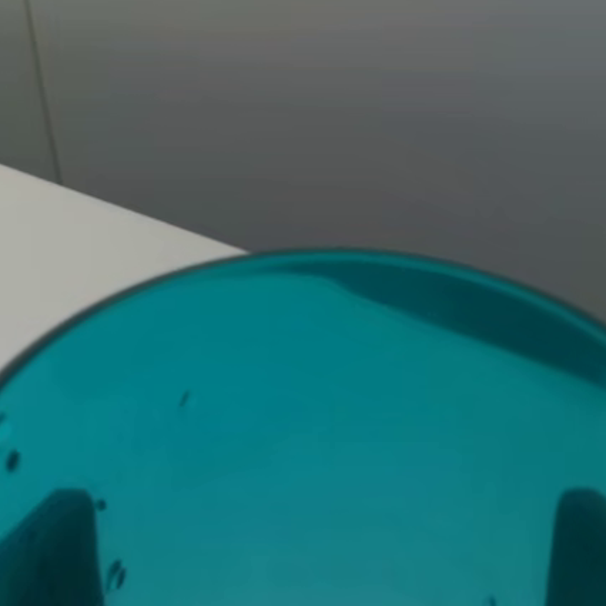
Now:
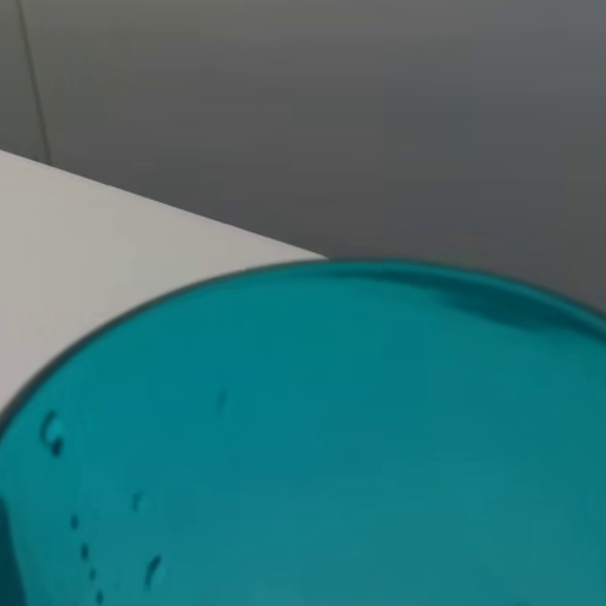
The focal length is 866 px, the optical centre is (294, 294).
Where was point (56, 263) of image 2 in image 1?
[72, 282]
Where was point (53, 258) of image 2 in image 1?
[69, 278]
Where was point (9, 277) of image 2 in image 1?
[28, 296]
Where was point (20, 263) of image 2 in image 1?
[38, 282]
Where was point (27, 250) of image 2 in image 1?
[44, 269]
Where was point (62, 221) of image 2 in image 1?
[76, 241]
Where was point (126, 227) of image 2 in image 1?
[137, 247]
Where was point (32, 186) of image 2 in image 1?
[46, 205]
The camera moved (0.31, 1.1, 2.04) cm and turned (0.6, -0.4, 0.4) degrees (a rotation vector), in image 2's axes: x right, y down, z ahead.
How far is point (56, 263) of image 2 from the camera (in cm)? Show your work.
Match in image 1: (72, 282)
Lens distortion: small
Without the rotation = (72, 282) rotated by (-0.6, 0.4, -0.4) degrees = (78, 293)
Disparity in y = 293 - 263 = 30 px
Pixels from centre = 293 - 294 = -1 px
Depth = (focal length × move down - pixels from centre × move ahead) / disparity = (866 × 1.1 - (-1) × 2.04) / 30 = (952.6 - (-2.04)) / 30 = 954.64 / 30 = 31.8 cm
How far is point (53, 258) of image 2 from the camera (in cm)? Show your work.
Match in image 1: (69, 278)
Lens distortion: small
Without the rotation = (69, 278) rotated by (-0.6, 0.4, -0.4) degrees = (75, 289)
Disparity in y = 289 - 258 = 31 px
Pixels from centre = 289 - 294 = -5 px
Depth = (focal length × move down - pixels from centre × move ahead) / disparity = (866 × 1.1 - (-5) × 2.04) / 31 = (952.6 - (-10.2)) / 31 = 962.8 / 31 = 31.1 cm
